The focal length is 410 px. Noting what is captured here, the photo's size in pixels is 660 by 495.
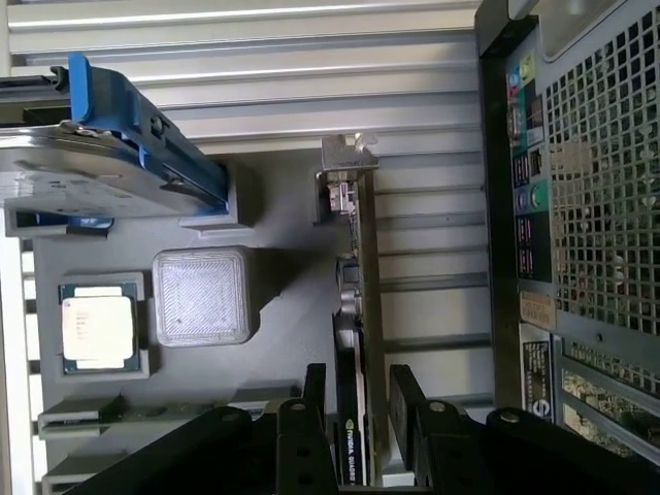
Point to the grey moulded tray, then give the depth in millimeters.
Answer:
(284, 310), 255 millimeters

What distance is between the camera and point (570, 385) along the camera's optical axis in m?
0.229

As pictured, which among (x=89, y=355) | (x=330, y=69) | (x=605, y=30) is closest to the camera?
(x=605, y=30)

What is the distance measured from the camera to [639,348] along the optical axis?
14.7 centimetres

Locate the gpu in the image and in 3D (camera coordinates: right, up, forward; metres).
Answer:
(363,279), at (0.015, -0.012, 0.181)

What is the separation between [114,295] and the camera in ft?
0.789

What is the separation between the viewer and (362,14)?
0.261m

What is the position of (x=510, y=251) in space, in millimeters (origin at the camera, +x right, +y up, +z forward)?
(107, 0, 241)

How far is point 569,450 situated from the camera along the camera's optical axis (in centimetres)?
9.3

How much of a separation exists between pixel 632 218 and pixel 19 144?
0.199 metres

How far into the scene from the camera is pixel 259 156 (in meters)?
0.255

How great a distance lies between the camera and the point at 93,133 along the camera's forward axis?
11.0 cm

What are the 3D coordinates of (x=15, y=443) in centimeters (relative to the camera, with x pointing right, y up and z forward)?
(-20.4, -12.5, 26.2)

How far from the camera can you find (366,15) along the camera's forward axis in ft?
0.854

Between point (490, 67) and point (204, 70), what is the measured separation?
177 millimetres

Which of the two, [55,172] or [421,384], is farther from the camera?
[421,384]

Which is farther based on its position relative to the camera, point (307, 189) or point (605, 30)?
point (307, 189)

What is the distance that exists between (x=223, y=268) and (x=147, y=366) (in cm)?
16.1

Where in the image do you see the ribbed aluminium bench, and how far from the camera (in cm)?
[259,93], 26.1 cm

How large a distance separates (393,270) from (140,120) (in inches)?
7.08
